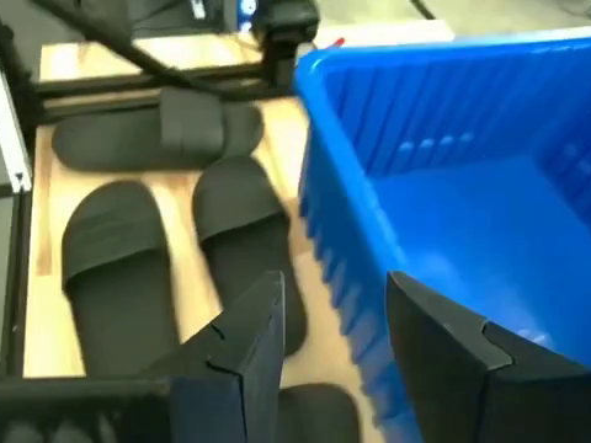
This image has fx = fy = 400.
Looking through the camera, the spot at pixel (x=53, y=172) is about 502 mm away.
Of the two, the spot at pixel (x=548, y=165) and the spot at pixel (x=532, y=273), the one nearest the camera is the spot at pixel (x=532, y=273).
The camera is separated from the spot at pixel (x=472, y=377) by 64 mm.
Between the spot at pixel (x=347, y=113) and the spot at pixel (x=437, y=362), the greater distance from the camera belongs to the spot at pixel (x=347, y=113).
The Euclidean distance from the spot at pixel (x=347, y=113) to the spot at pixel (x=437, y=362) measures 400 mm.
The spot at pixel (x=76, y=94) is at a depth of 558 mm.
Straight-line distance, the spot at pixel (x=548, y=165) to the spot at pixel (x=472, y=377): 634 mm.
